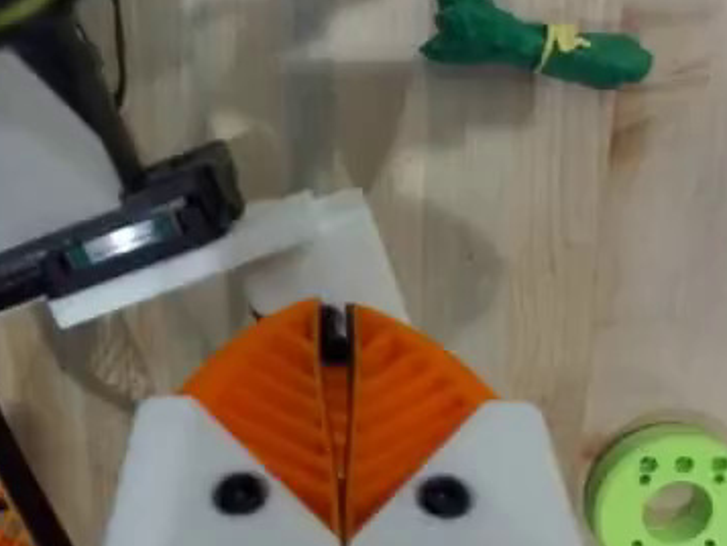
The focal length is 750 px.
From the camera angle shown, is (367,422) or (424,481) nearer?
(424,481)

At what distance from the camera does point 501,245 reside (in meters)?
0.391

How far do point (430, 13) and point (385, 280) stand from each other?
20.2cm

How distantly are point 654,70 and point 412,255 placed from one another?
0.148m

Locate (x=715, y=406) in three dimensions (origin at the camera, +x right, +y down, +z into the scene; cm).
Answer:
(19.4, 7.4, 41.9)

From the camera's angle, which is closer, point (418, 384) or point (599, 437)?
point (418, 384)

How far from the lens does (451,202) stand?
0.384 meters

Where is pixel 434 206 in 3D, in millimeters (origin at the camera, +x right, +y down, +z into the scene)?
(36, -34, 384)

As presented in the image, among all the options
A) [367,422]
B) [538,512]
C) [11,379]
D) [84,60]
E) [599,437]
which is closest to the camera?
[538,512]

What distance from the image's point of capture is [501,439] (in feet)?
0.482

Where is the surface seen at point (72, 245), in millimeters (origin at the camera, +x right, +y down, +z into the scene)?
(-74, -7, 185)

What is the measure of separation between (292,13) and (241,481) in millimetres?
276

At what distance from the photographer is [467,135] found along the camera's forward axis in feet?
1.236

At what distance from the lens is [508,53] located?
1.154 feet

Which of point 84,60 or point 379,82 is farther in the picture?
point 379,82

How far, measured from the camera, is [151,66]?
359 millimetres

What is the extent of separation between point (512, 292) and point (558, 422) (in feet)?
0.264

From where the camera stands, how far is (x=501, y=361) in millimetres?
405

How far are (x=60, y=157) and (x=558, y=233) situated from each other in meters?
0.288

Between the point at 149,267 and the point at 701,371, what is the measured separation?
33.2 cm

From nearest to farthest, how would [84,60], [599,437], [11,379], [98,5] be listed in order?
[84,60], [98,5], [11,379], [599,437]

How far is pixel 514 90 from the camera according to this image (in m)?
0.373

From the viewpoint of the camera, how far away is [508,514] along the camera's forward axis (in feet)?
0.417
